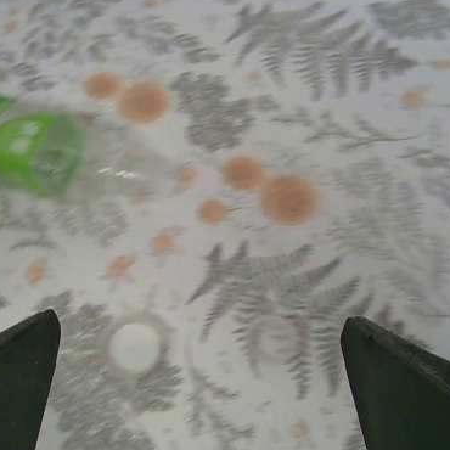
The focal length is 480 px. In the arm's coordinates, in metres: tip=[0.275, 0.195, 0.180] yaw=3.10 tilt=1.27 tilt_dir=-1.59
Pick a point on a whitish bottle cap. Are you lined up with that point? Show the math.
Whitish bottle cap: at (135, 346)
Spot straight below the gripper: (228, 397)
Gap right in the image ~ -0.061 m
Gap up in the image ~ 0.033 m
Image right, in the arm's axes = (cos(yaw), sin(yaw)) = (cos(3.10), sin(3.10)) = (-0.999, 0.042)
Image up, in the arm's axes = (-sin(yaw), cos(yaw)) = (-0.042, -0.999)
Move = gap right * image right + gap up * image up = -0.061 * (-0.999, 0.042) + 0.033 * (-0.042, -0.999) = (0.060, -0.036) m
Target = tip + move = (0.275, 0.195) + (0.060, -0.036) = (0.335, 0.159) m
Distance to move = sqrt(0.060**2 + (-0.036)**2) = 0.070 m
Lined up (within 0.02 m)? 0.070 >= 0.02, so no
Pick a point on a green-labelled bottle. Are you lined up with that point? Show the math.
Green-labelled bottle: at (45, 153)
Spot straight below the gripper: (228, 397)
Gap right in the image ~ -0.119 m
Gap up in the image ~ 0.154 m
Image right, in the arm's axes = (cos(yaw), sin(yaw)) = (cos(3.10), sin(3.10)) = (-0.999, 0.042)
Image up, in the arm's axes = (-sin(yaw), cos(yaw)) = (-0.042, -0.999)
Move = gap right * image right + gap up * image up = -0.119 * (-0.999, 0.042) + 0.154 * (-0.042, -0.999) = (0.112, -0.159) m
Target = tip + move = (0.275, 0.195) + (0.112, -0.159) = (0.387, 0.036) m
Distance to move = sqrt(0.112**2 + (-0.159)**2) = 0.194 m
Lined up (within 0.02 m)? 0.194 >= 0.02, so no
